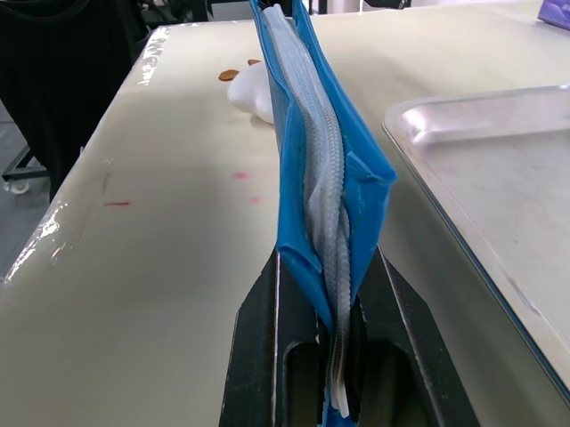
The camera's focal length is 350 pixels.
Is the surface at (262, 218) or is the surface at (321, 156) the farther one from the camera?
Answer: The surface at (262, 218)
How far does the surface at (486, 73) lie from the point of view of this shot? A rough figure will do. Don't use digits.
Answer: Thirty-seven centimetres
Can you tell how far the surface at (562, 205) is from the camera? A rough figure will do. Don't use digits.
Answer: Twenty centimetres
